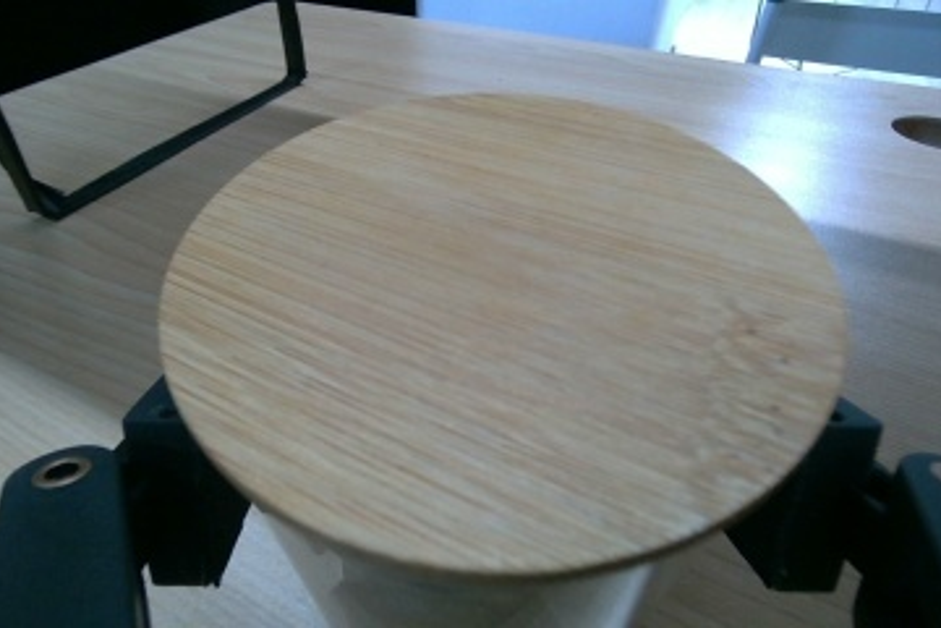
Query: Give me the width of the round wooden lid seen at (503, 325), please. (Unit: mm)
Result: 84 mm.
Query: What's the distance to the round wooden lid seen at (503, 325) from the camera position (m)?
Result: 0.071 m.
